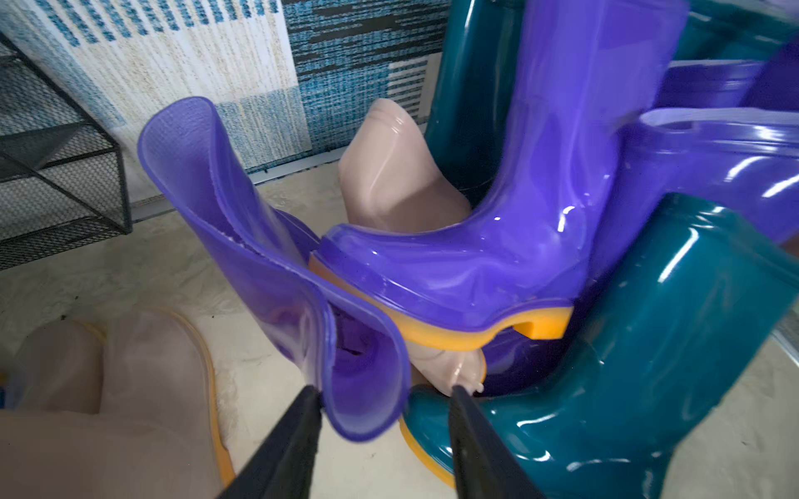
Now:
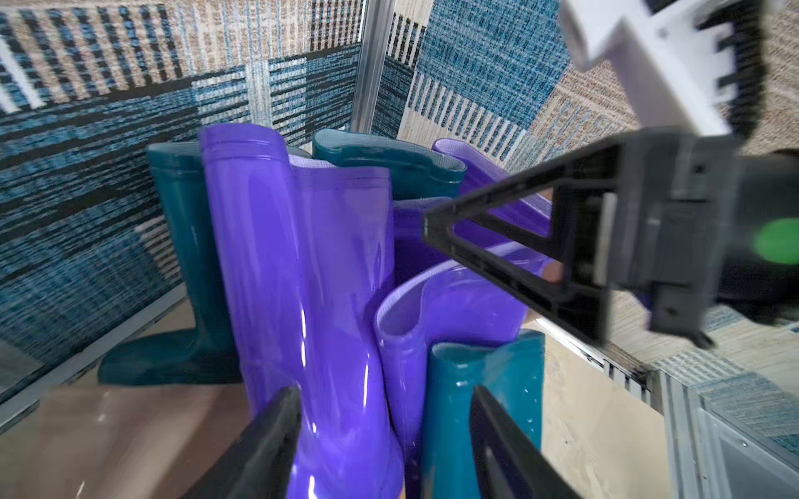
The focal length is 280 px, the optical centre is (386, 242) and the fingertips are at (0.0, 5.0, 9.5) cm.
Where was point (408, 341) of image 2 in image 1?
[678, 136]
